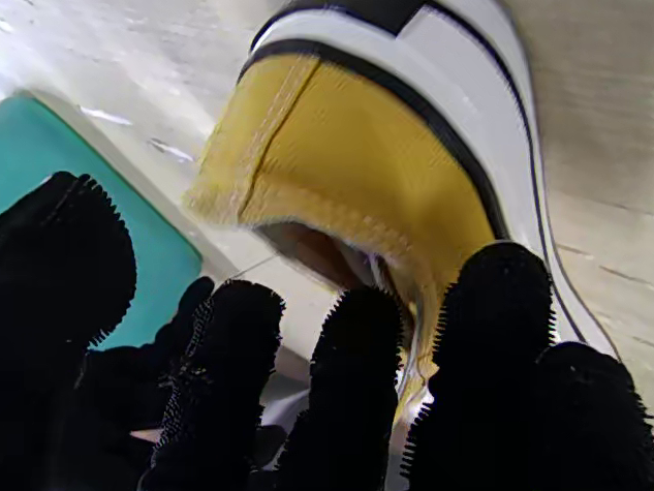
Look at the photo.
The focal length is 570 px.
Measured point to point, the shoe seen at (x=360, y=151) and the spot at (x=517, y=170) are 3.5 centimeters apart.
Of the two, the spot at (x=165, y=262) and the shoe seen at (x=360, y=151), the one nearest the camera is the shoe seen at (x=360, y=151).
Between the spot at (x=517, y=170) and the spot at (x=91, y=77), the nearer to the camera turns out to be the spot at (x=517, y=170).
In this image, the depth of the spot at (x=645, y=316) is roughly 17.7 centimeters.
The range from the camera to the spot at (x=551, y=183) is 15.5 centimeters.
